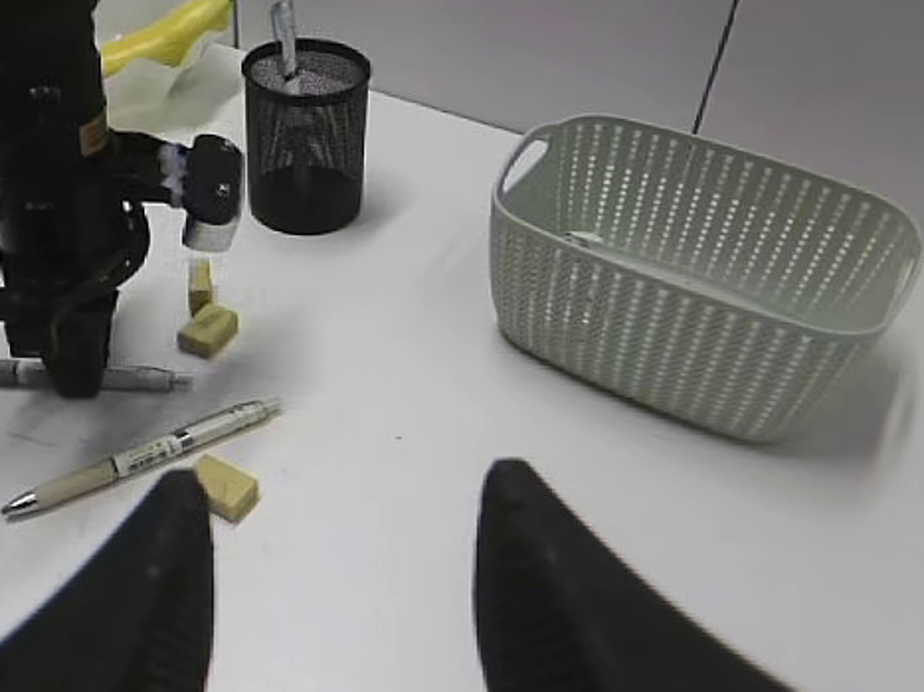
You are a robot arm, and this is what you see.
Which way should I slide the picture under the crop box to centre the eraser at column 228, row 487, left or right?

Right.

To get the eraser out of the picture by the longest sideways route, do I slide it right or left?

Right.

